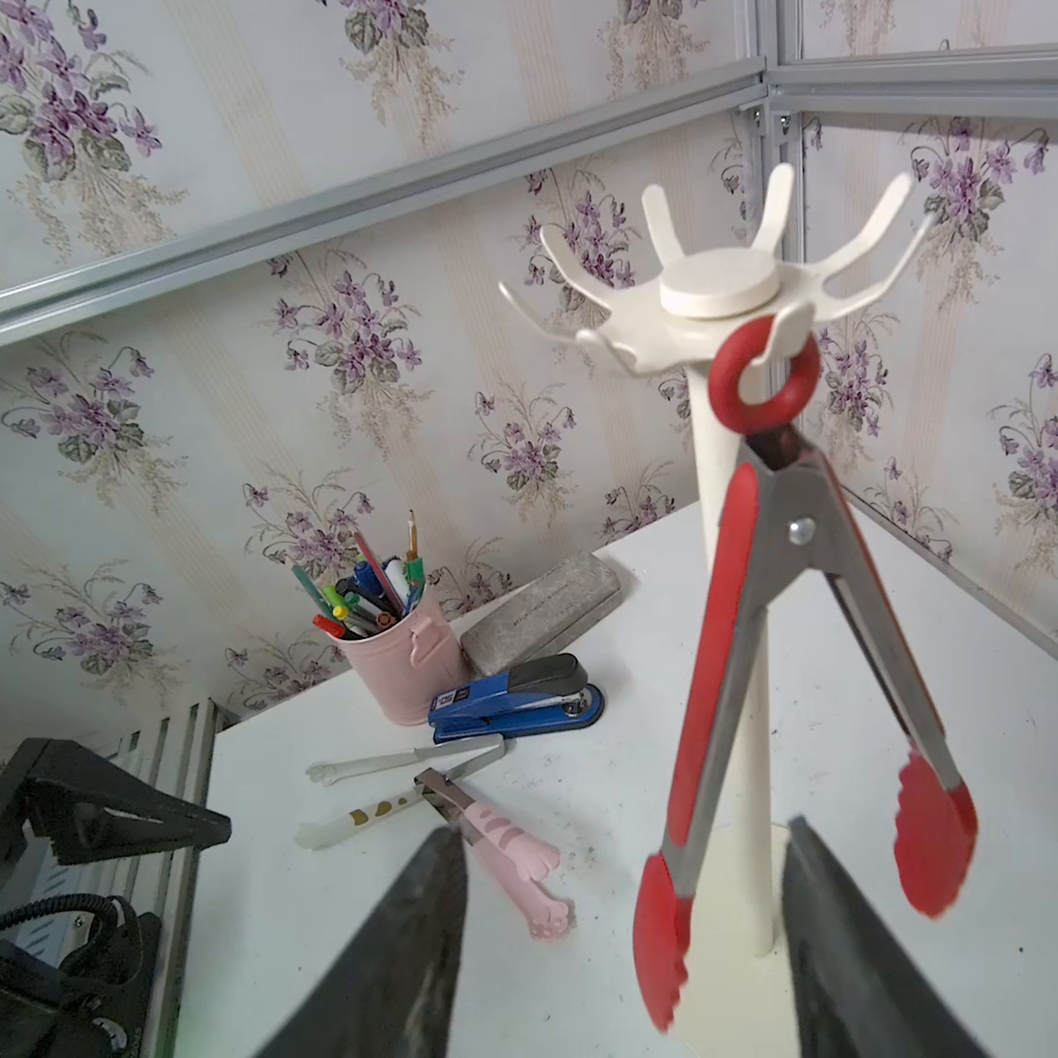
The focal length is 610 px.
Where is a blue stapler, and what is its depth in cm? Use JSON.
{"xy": [541, 696], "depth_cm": 52.1}
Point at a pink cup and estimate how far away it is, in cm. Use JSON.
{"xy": [409, 663], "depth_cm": 52.9}
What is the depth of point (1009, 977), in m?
0.356
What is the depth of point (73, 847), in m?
0.272
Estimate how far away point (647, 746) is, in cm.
51.2
